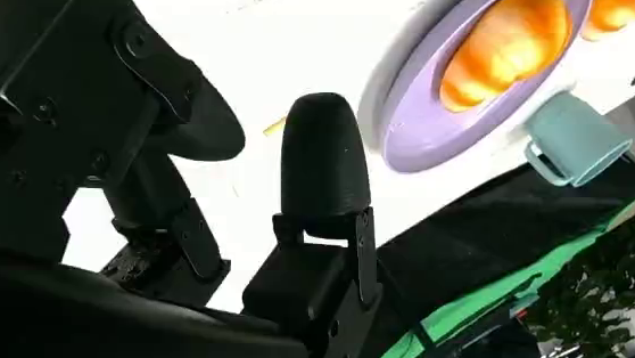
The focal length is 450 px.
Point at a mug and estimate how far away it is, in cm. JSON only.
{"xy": [579, 141], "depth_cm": 50.3}
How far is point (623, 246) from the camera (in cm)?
382.2
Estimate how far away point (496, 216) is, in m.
1.04
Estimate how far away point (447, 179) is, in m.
0.56
